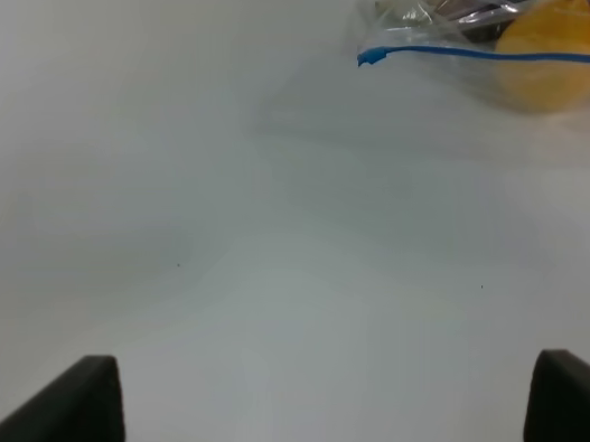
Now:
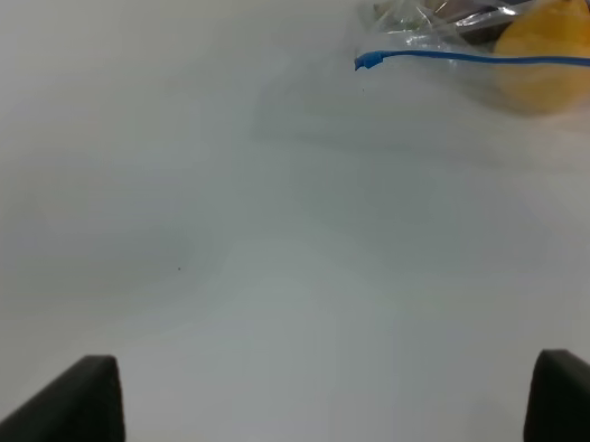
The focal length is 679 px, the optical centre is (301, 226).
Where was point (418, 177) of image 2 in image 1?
[419, 175]
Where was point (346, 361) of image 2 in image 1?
[346, 360]
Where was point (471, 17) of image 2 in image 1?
[473, 15]
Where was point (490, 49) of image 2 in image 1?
[493, 47]
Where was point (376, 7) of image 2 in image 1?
[378, 4]
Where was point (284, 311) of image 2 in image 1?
[284, 309]
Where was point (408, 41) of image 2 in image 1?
[409, 39]
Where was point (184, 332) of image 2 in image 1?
[183, 330]
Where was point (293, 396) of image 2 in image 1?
[293, 395]
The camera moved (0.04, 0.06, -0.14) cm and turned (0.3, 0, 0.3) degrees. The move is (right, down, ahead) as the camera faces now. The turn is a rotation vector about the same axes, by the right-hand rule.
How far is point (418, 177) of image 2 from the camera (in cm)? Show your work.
Same point in image 1: (419, 175)
Lens distortion: small
Corrected for the turn = (419, 175) rotated by (-0.3, 0, -0.3) degrees = (419, 178)
Parallax in x = 419 - 418 = 1 px, too small to triangulate
Estimated depth ≈ 47.4 cm
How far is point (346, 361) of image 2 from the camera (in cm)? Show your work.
Same point in image 1: (346, 360)
Lens distortion: small
Corrected for the turn = (346, 360) rotated by (-0.3, 0, -0.3) degrees = (347, 363)
Parallax in y = 363 - 361 = 2 px, too small to triangulate
Estimated depth ≈ 38.5 cm
